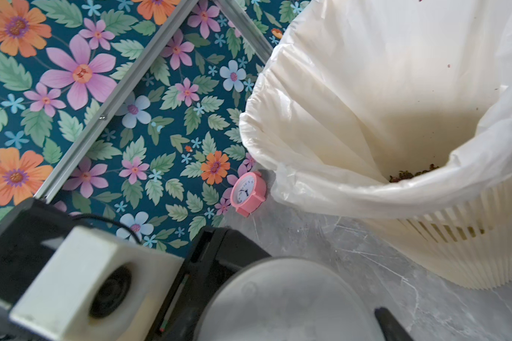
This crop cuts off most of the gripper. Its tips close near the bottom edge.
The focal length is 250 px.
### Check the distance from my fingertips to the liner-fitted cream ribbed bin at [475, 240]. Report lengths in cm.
17

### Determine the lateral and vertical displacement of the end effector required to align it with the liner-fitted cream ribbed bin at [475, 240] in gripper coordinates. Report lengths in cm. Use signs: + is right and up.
[14, -3]

